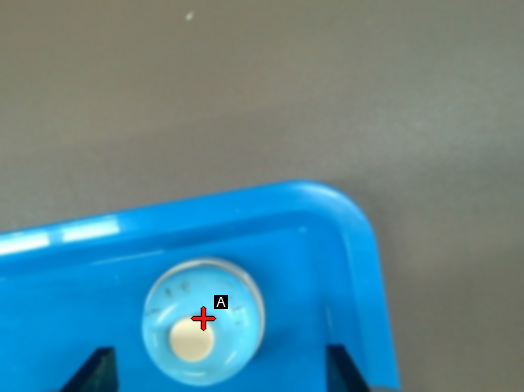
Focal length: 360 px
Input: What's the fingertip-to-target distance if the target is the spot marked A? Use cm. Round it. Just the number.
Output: 2
